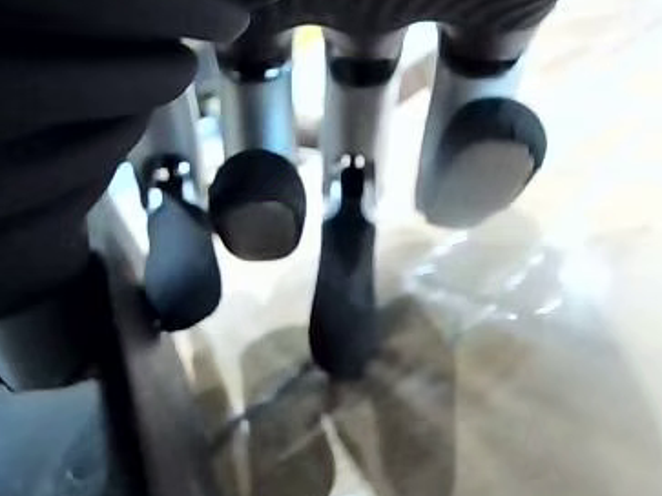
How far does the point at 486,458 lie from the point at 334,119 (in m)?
0.072

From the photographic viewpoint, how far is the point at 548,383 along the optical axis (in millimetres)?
110

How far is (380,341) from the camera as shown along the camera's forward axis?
0.418 feet

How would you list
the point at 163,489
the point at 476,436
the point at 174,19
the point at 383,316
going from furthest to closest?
1. the point at 383,316
2. the point at 476,436
3. the point at 163,489
4. the point at 174,19

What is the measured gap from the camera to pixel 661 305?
0.117 meters

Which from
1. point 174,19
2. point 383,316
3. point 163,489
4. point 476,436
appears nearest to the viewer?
point 174,19

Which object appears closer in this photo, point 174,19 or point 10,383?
point 174,19

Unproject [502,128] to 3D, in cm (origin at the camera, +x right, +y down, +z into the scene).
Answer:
(2.9, -2.1, 9.9)

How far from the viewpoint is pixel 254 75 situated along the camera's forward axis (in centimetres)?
11.2

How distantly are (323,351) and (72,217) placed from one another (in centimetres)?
6.1

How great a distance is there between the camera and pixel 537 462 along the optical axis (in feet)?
0.325

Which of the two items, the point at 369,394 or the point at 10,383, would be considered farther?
the point at 369,394

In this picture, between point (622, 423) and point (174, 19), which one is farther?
point (622, 423)

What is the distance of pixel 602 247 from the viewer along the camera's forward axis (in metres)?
0.134

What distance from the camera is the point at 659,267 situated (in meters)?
0.124

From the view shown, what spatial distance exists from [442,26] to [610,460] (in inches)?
3.03

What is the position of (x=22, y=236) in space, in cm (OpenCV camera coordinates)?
(-3.6, -0.1, 6.1)

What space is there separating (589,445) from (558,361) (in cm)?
1.8

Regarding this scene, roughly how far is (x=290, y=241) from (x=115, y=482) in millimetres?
56

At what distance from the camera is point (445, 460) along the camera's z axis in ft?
0.342

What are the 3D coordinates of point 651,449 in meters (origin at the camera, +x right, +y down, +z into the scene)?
(0.052, 0.033, 0.096)

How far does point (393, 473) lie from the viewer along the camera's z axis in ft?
0.346
